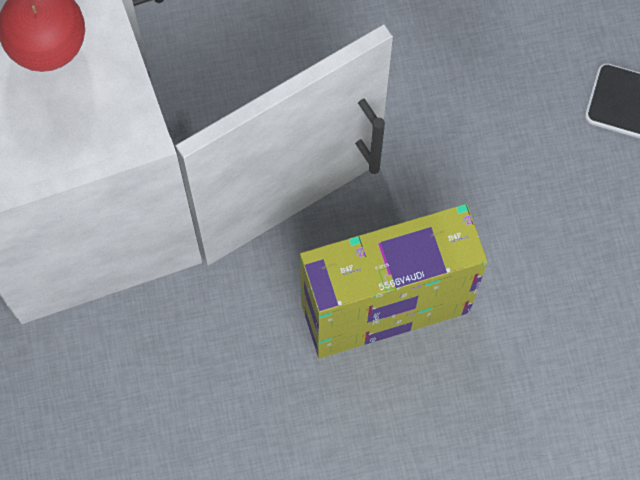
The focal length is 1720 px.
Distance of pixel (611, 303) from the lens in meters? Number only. 1.78
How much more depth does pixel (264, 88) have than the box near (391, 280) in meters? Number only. 0.27
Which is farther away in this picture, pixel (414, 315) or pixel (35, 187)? pixel (414, 315)
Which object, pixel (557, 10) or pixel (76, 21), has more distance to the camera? pixel (557, 10)
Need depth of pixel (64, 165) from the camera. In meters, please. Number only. 1.46
